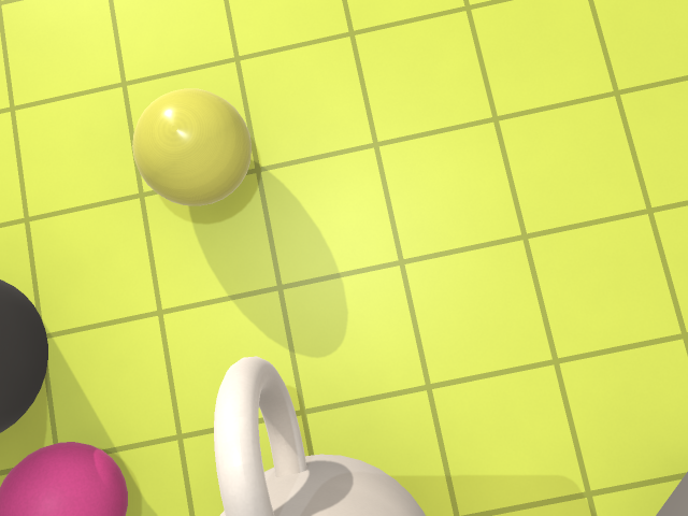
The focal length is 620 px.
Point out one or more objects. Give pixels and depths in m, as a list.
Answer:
- ball (63,484): 0.186 m

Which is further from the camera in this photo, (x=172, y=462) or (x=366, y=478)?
(x=172, y=462)

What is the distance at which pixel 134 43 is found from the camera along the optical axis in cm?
24.2

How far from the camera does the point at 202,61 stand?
0.24 m

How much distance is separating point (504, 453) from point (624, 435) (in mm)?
41

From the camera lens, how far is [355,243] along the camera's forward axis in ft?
0.74

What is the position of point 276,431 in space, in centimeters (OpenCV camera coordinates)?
(-2.1, 5.3, 19.0)

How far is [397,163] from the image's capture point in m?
0.23

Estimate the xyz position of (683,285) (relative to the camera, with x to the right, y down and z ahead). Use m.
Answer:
(0.119, 0.010, 0.217)

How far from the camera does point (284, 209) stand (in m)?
0.23

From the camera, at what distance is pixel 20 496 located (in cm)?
18.4

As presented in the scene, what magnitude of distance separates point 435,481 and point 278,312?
0.08 m

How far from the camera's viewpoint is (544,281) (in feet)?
0.72

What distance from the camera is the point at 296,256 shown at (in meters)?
0.23

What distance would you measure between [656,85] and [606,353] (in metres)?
0.10
